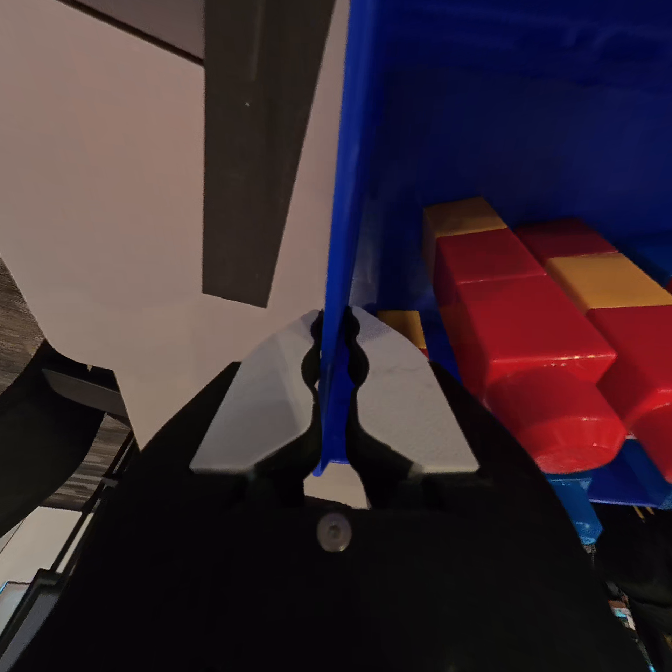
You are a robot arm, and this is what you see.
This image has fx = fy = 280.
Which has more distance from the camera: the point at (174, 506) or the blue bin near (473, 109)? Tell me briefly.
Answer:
the blue bin near (473, 109)
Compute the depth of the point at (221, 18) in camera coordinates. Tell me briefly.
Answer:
113 millimeters or so.
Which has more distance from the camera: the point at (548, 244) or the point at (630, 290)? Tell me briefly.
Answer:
That would be the point at (548, 244).
